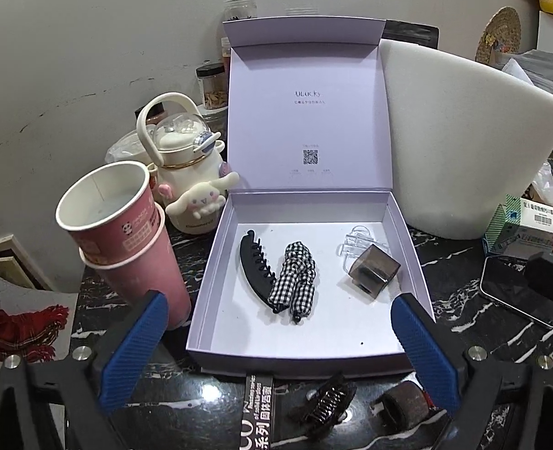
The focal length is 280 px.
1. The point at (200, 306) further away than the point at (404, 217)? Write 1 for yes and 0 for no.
0
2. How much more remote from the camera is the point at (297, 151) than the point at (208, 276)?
7 cm
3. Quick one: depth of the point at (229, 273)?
34 cm
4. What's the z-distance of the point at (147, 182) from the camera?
20 cm
